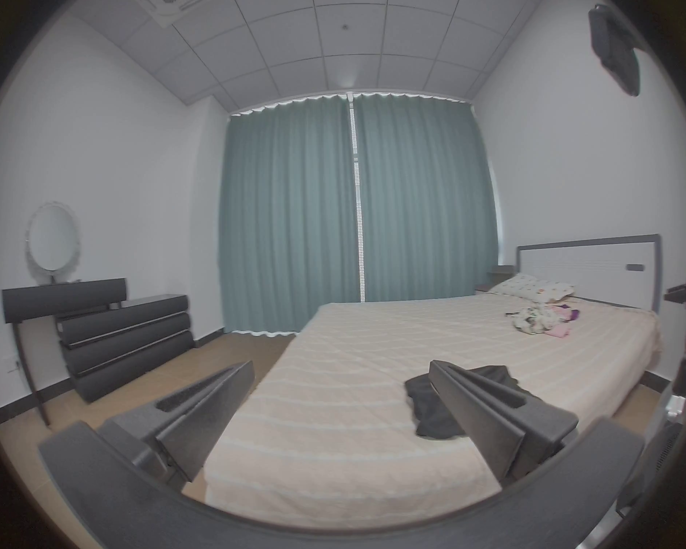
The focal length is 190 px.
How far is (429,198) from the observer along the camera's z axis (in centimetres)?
185.9

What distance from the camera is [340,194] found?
1892mm

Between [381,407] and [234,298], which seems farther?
[234,298]

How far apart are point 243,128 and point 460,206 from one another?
111.15 inches

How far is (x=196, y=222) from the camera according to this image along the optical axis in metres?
1.59

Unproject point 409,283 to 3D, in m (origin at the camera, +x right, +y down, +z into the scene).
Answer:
(0.695, 0.090, 1.929)

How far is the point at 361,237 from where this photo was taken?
1.91 m

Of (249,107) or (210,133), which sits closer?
(210,133)

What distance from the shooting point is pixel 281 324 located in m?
2.01

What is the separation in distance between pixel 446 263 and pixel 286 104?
273.9 centimetres

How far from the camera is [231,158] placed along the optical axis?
189.3 cm

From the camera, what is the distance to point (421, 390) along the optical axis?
387 millimetres

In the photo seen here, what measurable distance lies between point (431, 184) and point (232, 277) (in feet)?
8.06

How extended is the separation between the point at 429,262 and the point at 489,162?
5.080 feet

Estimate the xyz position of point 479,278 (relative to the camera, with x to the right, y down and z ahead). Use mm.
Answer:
(1590, 46, 1914)

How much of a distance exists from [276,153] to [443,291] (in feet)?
8.05

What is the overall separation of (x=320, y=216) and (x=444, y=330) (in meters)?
1.57

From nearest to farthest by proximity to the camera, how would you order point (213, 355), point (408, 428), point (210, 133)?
point (408, 428) < point (213, 355) < point (210, 133)

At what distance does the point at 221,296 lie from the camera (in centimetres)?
199.4

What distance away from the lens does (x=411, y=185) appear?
1.86 metres

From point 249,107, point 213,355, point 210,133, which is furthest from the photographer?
point 249,107

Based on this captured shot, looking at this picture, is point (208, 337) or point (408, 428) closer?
point (408, 428)

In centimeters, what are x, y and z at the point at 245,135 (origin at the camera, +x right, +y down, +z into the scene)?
(-122.7, -175.8, 187.2)
